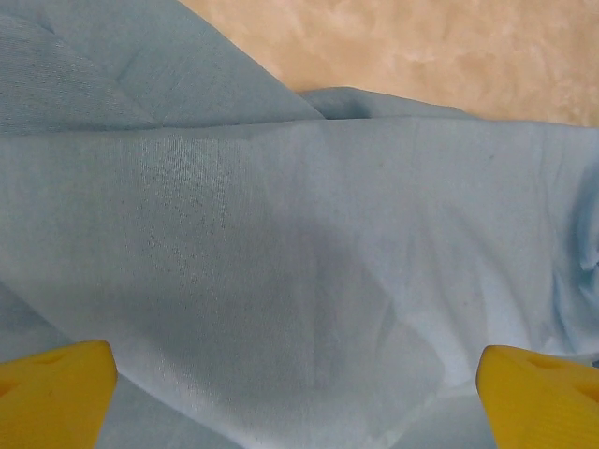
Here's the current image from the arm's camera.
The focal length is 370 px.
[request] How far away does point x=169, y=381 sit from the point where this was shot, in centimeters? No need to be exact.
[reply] 13 cm
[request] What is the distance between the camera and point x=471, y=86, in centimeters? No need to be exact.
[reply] 23 cm
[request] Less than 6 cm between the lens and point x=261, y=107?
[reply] nope
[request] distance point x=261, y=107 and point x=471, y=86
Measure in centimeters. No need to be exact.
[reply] 15 cm
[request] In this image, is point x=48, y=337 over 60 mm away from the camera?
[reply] yep
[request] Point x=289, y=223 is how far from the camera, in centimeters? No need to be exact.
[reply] 15 cm
